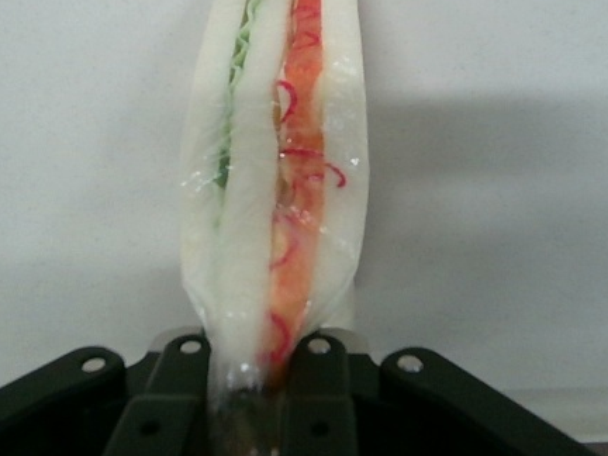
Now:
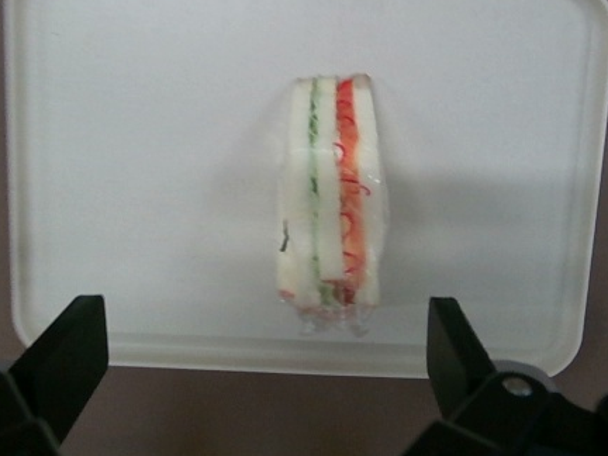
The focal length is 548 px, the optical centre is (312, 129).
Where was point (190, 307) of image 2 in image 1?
hidden
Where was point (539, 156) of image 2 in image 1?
out of view
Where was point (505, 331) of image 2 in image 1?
[599, 362]
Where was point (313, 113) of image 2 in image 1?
[244, 33]
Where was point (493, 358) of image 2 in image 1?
[580, 403]
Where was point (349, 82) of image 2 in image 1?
out of view
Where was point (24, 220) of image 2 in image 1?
out of view
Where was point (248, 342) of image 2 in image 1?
hidden
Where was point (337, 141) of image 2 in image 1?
[286, 73]
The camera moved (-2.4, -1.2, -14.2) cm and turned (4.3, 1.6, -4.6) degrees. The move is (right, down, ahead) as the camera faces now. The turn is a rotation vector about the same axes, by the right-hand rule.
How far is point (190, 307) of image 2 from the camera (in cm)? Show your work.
Match in image 1: hidden, so can't triangulate
Depth by eye ≈ 36.7 cm
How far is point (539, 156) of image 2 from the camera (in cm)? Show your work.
Match in image 1: out of view, so can't triangulate
Depth by eye ≈ 35.2 cm
